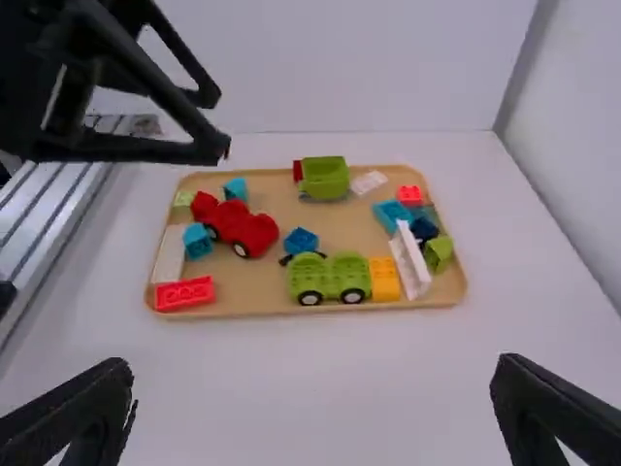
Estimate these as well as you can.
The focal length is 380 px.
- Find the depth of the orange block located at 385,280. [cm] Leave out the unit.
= 44.2
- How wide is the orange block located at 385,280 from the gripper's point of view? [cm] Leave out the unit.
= 3.4
